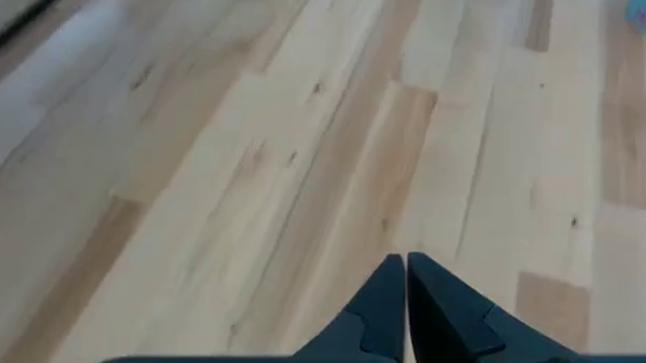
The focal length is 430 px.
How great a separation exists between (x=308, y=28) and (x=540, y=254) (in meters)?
0.30

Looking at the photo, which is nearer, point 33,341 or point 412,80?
point 33,341

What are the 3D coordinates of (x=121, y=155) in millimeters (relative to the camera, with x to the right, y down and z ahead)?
(-158, -20, 351)

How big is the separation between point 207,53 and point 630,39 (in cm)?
41.1

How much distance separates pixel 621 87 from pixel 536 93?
0.08 metres

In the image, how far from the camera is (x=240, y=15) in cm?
44.3

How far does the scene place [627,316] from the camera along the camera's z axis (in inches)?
9.84

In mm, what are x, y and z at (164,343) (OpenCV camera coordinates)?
(-96, 100, 265)

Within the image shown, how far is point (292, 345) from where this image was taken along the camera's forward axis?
0.26 meters

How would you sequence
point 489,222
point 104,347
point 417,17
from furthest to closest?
point 417,17 > point 489,222 > point 104,347

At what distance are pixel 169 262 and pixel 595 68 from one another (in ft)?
1.31

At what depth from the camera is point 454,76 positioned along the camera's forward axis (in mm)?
378

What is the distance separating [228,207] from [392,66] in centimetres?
19.6

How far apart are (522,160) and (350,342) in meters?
0.31

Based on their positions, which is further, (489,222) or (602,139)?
(602,139)

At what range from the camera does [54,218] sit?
0.32m

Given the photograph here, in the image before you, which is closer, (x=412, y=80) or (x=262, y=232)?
(x=262, y=232)

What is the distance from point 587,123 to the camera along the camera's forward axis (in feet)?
1.11

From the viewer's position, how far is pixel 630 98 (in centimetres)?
35.1

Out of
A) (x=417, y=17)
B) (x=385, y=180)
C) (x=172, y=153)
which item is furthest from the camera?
(x=417, y=17)

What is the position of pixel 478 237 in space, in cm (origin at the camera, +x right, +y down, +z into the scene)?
(11.0, 4.0, 28.9)

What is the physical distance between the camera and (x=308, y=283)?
0.28 metres

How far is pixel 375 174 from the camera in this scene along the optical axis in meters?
0.33
